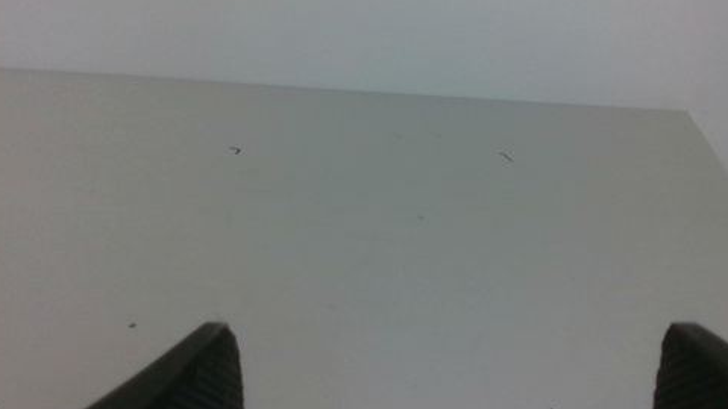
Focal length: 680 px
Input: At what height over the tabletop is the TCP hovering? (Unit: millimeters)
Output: 166 millimetres
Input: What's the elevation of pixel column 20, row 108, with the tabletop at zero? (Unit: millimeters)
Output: 0 millimetres
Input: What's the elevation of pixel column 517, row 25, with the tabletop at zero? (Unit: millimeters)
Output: 75 millimetres
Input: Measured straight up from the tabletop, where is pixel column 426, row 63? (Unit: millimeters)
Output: 34 millimetres
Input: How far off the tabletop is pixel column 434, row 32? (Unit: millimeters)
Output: 63 millimetres
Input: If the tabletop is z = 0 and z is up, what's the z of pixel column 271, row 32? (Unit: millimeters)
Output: 53 millimetres
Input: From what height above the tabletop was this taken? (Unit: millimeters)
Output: 252 millimetres
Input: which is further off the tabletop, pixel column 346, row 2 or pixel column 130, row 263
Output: pixel column 346, row 2
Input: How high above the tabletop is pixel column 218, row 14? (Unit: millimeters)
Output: 67 millimetres
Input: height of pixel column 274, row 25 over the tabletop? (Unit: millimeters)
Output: 60 millimetres
